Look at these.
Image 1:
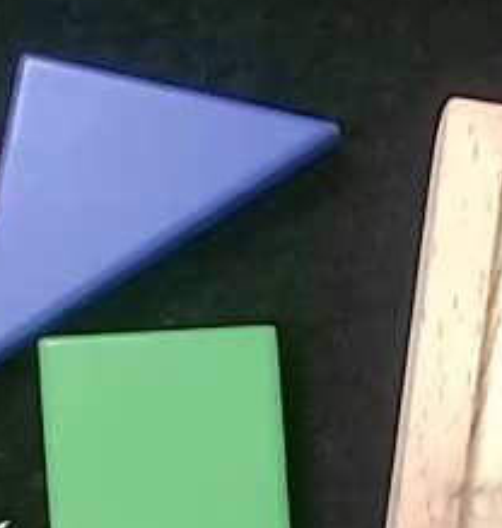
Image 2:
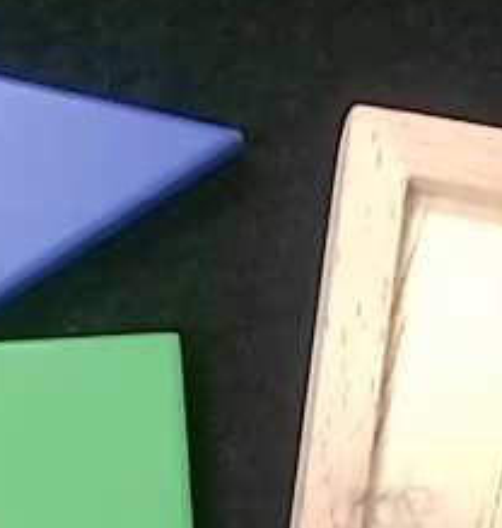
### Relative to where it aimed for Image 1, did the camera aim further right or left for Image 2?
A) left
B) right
B

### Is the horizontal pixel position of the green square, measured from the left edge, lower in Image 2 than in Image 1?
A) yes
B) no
A

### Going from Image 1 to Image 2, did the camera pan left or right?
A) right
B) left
A

